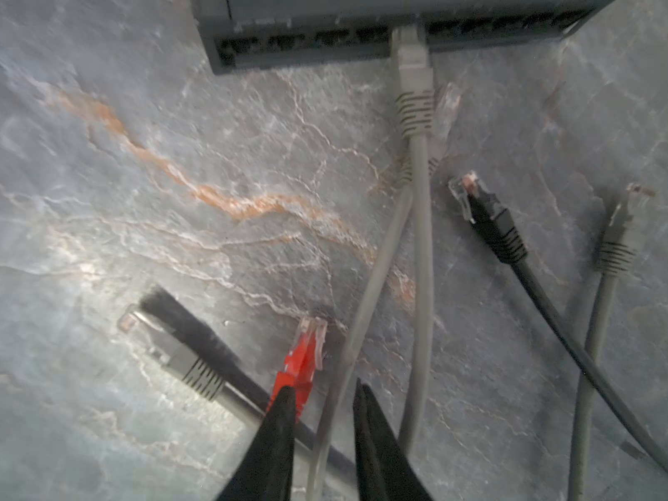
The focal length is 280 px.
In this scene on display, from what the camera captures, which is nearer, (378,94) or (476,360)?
(378,94)

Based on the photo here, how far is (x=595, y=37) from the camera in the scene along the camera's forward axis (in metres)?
0.14

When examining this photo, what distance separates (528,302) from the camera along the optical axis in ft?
0.47

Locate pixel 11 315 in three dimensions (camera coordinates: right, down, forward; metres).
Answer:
(-0.116, 0.022, 0.097)

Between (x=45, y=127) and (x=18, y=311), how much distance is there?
0.06 meters

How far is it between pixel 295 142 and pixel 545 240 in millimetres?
128

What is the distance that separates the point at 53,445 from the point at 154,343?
0.05 metres

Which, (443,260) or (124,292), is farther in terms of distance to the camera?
(443,260)

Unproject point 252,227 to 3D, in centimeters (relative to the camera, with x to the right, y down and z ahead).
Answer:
(-3.3, -0.9, 11.2)

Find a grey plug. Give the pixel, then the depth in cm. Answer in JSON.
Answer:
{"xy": [410, 47], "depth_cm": 10.2}

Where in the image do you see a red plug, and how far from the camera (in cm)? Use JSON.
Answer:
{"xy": [303, 351], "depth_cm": 11.1}

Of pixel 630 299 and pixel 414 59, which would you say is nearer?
pixel 414 59

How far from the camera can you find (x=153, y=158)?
0.10 m

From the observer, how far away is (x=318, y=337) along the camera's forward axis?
0.12 meters

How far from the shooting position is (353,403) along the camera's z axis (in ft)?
0.37

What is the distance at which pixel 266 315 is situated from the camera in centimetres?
11.7

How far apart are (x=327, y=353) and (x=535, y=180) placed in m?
0.12

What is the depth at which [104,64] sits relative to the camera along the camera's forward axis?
0.10m

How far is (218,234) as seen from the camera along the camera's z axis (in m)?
0.11
